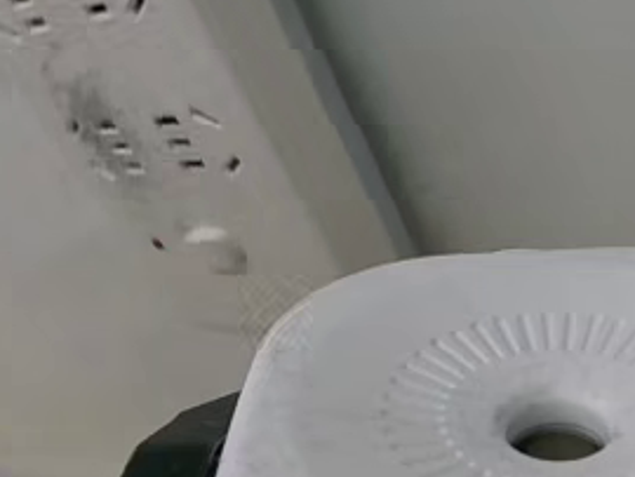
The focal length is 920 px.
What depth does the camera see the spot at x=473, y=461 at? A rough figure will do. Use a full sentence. Along the camera's viewing axis, the spot at x=473, y=461 is 3 inches out.
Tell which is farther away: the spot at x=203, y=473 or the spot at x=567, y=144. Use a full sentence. When the spot at x=203, y=473 and the spot at x=567, y=144 are compared by camera distance, the farther is the spot at x=567, y=144.
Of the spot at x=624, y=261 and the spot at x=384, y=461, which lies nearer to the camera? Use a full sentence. Between the spot at x=624, y=261 and the spot at x=384, y=461, the one more in the foreground is the spot at x=384, y=461.
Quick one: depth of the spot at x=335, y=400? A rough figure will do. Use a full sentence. The distance between the lens and the spot at x=335, y=400 is 3 inches.
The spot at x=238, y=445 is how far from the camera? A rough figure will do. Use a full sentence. The estimated depth of the spot at x=238, y=445 from the camera is 3 inches.
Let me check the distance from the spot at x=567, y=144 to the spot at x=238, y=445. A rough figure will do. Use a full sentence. Between the spot at x=567, y=144 and the spot at x=238, y=445, the distance is 7 inches.
